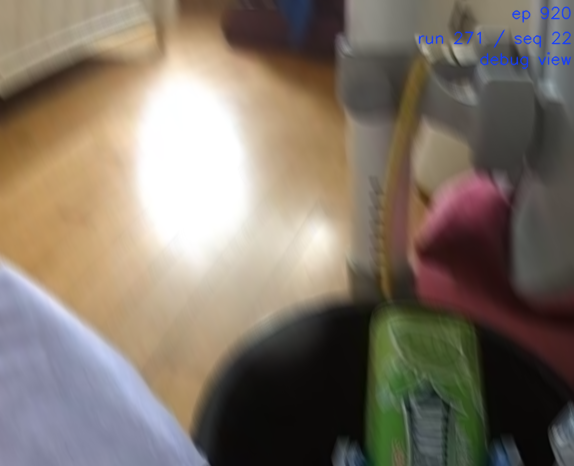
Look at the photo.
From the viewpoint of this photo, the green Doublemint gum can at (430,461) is 0.099 m away.
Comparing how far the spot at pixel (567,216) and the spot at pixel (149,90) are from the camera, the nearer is the spot at pixel (567,216).
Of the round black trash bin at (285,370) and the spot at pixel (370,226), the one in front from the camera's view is the round black trash bin at (285,370).
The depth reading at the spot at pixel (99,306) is 0.980 m.
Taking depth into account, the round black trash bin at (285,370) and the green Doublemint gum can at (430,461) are 0.246 m apart.
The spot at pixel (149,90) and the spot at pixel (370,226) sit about 1.572 m from each other.
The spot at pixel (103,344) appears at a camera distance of 0.189 m.
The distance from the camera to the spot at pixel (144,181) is 1.370 m.
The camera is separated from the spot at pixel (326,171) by 1.486 m.
